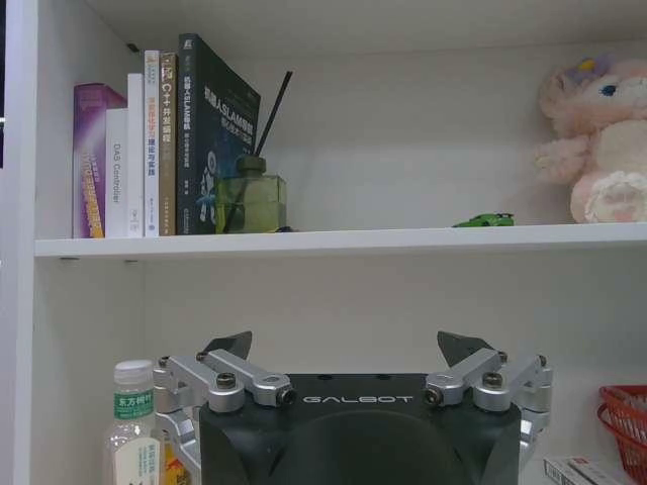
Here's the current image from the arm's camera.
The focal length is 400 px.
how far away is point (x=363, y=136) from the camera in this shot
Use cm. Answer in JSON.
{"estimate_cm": 66.0}
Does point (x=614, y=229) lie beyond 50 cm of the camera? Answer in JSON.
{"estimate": false}
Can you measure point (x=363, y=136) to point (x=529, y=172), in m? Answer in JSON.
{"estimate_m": 0.275}
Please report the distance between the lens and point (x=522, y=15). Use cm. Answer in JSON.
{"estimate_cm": 57.0}
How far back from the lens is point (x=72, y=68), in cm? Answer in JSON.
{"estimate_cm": 50.1}
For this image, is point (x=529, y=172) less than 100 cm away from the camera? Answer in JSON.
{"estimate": true}
